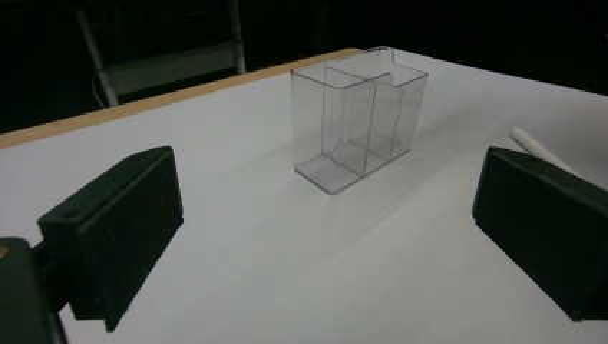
Estimate how far from the lens the box at [356, 119] is.
25.7 centimeters.
Can the camera see the stick right now? (Y/N)
Y.
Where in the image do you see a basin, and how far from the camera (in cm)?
I don't see the basin anywhere in the frame.
Camera-to-spot at pixel [50, 101] range?
159.5 centimeters.
